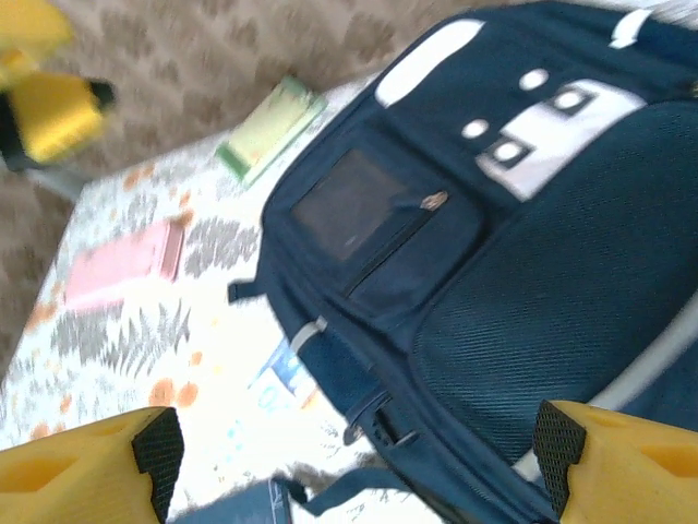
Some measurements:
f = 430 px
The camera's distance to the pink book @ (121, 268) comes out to five hundred fifty-three millimetres.
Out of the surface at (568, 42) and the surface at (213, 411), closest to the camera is the surface at (568, 42).
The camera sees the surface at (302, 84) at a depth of five hundred eighty-eight millimetres.
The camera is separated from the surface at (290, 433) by three hundred seventy millimetres.
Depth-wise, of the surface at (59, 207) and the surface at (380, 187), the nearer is the surface at (380, 187).
